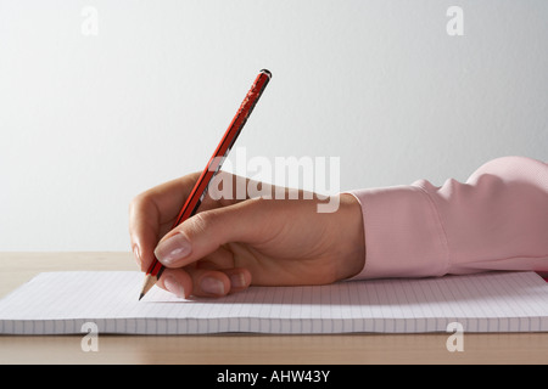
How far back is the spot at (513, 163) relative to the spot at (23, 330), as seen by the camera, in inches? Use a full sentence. The depth gap between the spot at (23, 330) and the farther spot at (513, 163) is 6.4 inches.
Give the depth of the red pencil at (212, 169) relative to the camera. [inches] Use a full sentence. The distance from the camera to the red pencil at (212, 169) is 26.3 inches.
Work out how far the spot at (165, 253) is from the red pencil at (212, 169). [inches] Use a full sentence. Taking depth into account, the spot at (165, 253) and the red pencil at (212, 169) are 2.5 inches apart.
